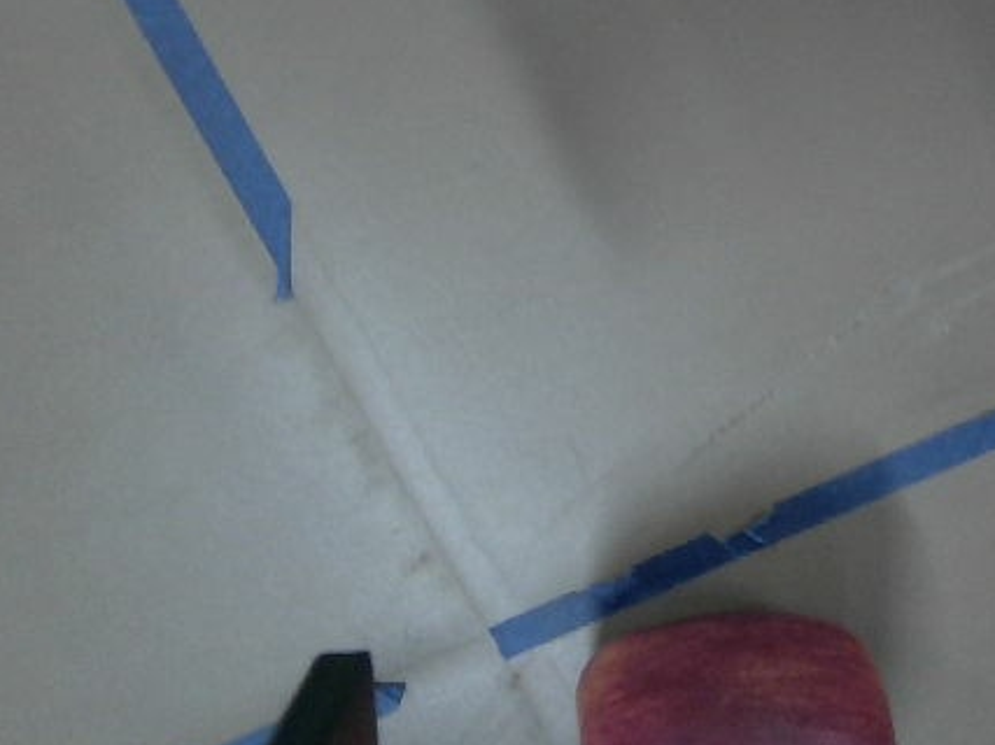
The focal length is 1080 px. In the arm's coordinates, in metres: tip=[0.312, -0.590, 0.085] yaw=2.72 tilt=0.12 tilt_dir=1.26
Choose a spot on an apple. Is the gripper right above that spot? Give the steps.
Apple: pixel (730, 722)
Where the gripper would land: (664, 443)
Offset right in the image ≈ 0.010 m
Offset up in the image ≈ -0.042 m
Image right, in the arm's axes = (cos(yaw), sin(yaw)) = (cos(2.72), sin(2.72)) = (-0.912, 0.409)
Image up, in the arm's axes = (-sin(yaw), cos(yaw)) = (-0.409, -0.912)
Move = offset right × image right + offset up × image up = 0.010 × (-0.912, 0.409) + (-0.042) × (-0.409, -0.912) = (0.008, 0.042) m
Target = tip + move = (0.312, -0.590) + (0.008, 0.042) = (0.320, -0.548) m
Distance to move = √(0.008² + 0.042²) = 0.043 m
Lined up (within 0.02 m)? 0.043 ≥ 0.02, so no
